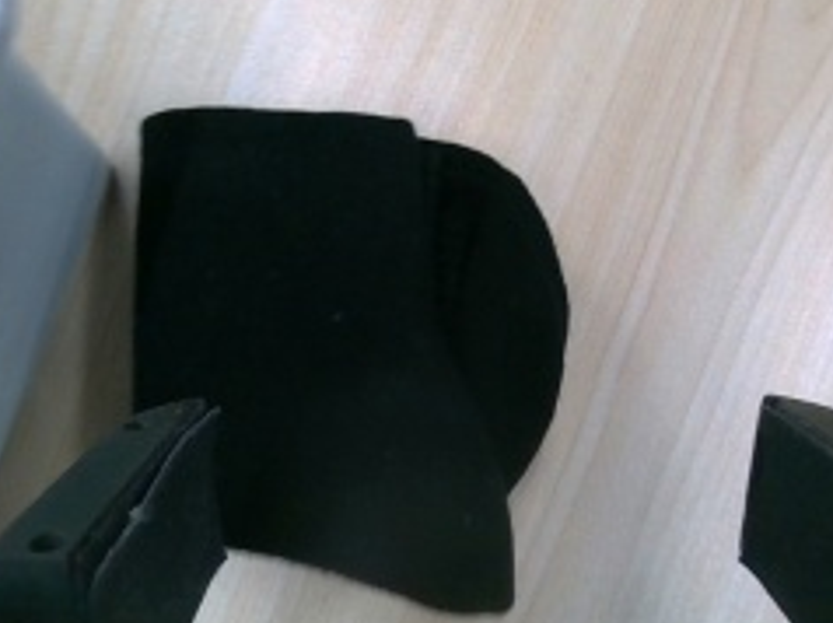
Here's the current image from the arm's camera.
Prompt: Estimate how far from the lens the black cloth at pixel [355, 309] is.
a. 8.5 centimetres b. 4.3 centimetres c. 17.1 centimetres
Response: c. 17.1 centimetres

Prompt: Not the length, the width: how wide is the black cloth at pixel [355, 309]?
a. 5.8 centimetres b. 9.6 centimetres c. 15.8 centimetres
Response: b. 9.6 centimetres

